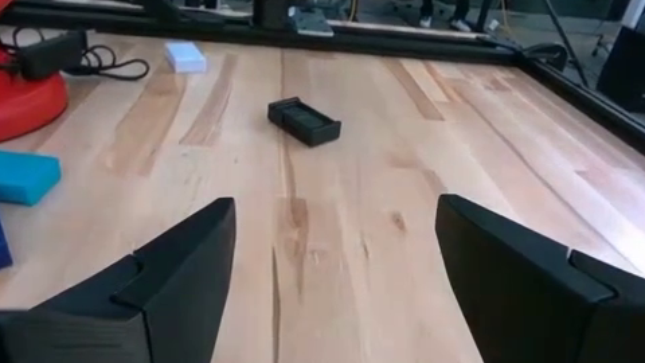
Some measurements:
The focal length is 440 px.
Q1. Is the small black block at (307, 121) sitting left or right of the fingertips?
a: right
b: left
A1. b: left

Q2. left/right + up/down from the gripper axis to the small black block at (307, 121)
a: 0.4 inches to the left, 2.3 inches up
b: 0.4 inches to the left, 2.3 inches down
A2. b: 0.4 inches to the left, 2.3 inches down

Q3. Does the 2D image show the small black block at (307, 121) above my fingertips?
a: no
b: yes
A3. b: yes

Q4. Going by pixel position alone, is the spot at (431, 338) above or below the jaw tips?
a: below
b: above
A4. a: below

